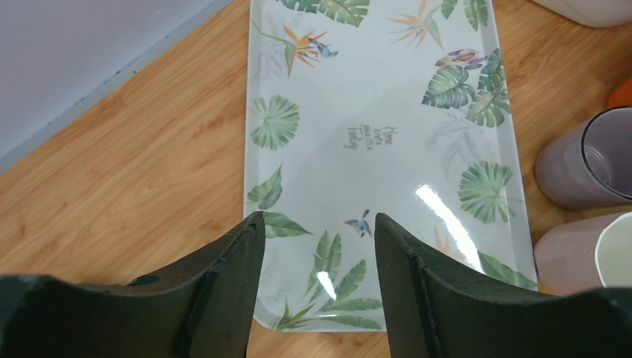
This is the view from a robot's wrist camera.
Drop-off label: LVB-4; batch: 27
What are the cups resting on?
The wooden surface
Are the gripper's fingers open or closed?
The gripper's fingers are open, with a gap between them.
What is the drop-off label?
The drop-off label is LVB-4.
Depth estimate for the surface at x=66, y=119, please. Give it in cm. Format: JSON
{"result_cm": 44}
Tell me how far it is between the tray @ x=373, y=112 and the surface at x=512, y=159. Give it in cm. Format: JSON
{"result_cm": 17}
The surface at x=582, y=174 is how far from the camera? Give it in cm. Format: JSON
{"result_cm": 29}
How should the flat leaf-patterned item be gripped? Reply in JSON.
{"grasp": "pinch the raised rim", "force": "gentle", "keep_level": true}
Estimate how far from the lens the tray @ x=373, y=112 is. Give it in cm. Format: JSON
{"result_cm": 39}
